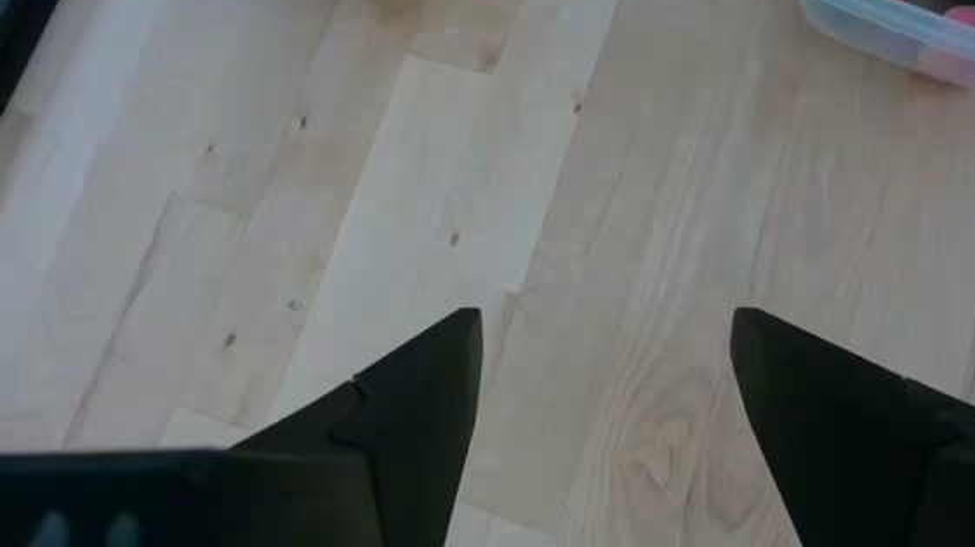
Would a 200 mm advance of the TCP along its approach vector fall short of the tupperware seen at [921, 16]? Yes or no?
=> No
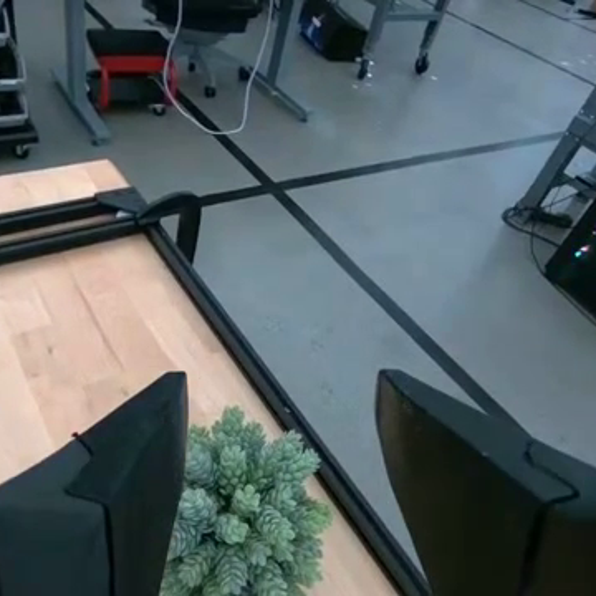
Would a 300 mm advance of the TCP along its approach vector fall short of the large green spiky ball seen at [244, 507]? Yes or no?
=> No
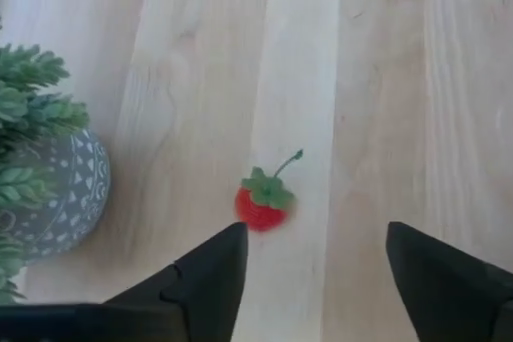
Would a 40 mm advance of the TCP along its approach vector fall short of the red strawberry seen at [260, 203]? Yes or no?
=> Yes
